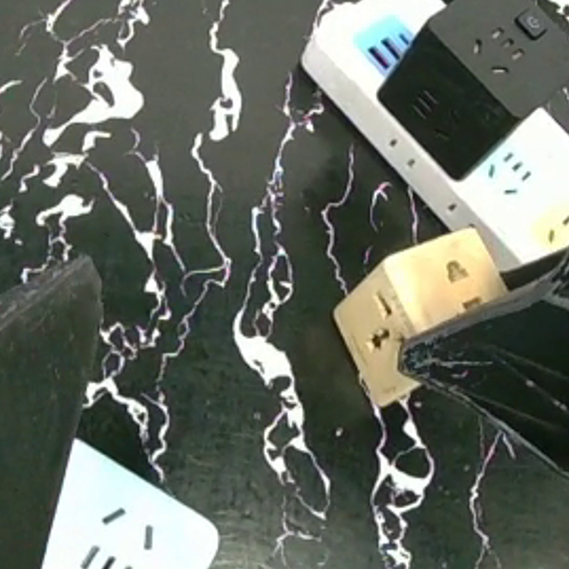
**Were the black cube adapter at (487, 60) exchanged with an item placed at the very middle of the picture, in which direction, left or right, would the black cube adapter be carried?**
left

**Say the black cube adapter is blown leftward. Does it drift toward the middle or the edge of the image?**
the middle

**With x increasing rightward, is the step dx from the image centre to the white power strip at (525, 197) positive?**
yes

